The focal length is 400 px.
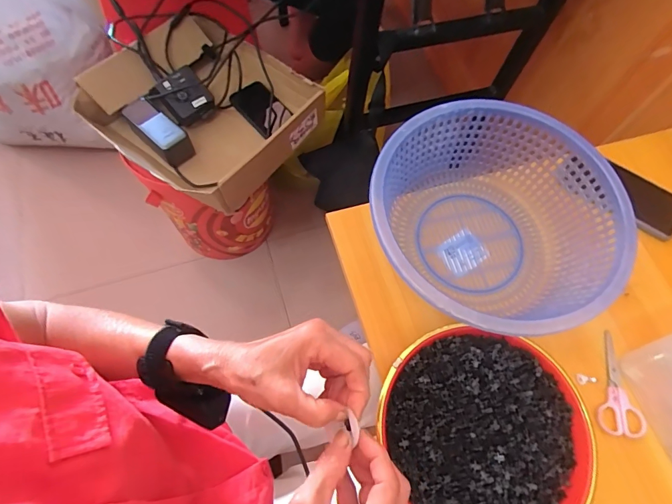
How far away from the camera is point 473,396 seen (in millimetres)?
416

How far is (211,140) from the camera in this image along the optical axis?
2.412 ft

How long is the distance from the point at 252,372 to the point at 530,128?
0.425 metres

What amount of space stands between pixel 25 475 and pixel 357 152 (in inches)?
30.47

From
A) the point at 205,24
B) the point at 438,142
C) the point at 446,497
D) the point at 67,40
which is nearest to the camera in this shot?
the point at 446,497

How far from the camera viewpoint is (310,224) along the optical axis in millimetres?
1061

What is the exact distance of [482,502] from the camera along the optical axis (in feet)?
1.258

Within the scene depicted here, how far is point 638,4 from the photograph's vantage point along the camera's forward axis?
25.71 inches

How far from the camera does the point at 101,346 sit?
0.336 meters

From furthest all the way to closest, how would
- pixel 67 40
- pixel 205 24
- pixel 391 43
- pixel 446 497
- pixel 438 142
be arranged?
pixel 67 40, pixel 205 24, pixel 391 43, pixel 438 142, pixel 446 497

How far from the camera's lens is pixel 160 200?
29.66 inches

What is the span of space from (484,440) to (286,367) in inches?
9.79

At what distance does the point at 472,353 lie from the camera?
17.05 inches

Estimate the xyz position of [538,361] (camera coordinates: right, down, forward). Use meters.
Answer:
(0.225, 0.121, 0.435)

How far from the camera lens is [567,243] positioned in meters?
0.483

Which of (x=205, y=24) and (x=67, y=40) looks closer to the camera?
(x=205, y=24)

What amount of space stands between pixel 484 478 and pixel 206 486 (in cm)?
26.9

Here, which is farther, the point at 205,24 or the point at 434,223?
the point at 205,24

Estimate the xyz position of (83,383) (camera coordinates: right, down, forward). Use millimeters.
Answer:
(-174, 91, 275)

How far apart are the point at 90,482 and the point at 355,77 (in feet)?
2.464

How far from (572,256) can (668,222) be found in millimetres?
179

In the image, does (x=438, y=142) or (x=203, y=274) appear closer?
(x=438, y=142)

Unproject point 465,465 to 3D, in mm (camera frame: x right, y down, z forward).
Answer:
(132, 216, 399)
